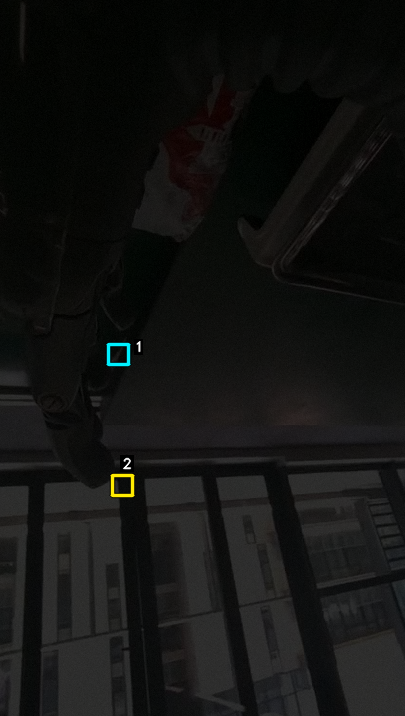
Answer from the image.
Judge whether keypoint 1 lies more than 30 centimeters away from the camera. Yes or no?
yes
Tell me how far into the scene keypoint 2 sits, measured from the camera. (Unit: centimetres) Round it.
Looks like 279 centimeters.
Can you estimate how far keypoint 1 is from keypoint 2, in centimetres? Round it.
247 centimeters or so.
